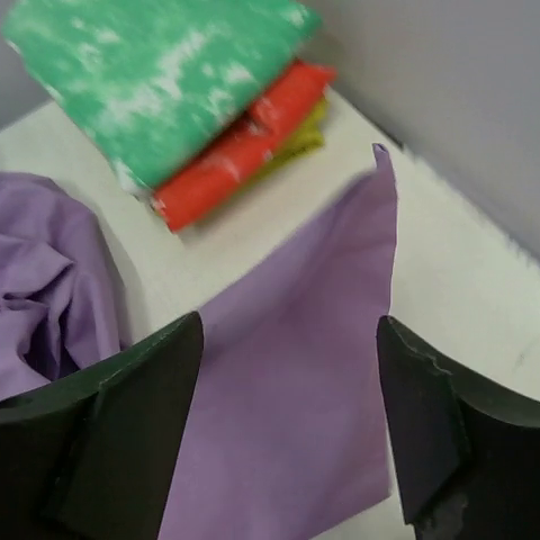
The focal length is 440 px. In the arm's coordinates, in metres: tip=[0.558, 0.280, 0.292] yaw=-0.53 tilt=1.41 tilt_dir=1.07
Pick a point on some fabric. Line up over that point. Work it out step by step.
Fabric: at (151, 75)
Spot straight below the gripper: (336, 443)
Gap right in the image ≈ -0.181 m
Gap up in the image ≈ 0.353 m
Image right, in the arm's axes = (cos(yaw), sin(yaw)) = (cos(-0.53), sin(-0.53)) = (0.863, -0.506)
Image up, in the arm's axes = (-sin(yaw), cos(yaw)) = (0.506, 0.863)
Move = gap right × image right + gap up × image up = -0.181 × (0.863, -0.506) + 0.353 × (0.506, 0.863) = (0.022, 0.396) m
Goal = tip + move = (0.558, 0.280) + (0.022, 0.396) = (0.580, 0.676) m
Length of the move = √(0.022² + 0.396²) = 0.397 m
Lined up before moving (within 0.02 m)? 0.397 ≥ 0.02, so no
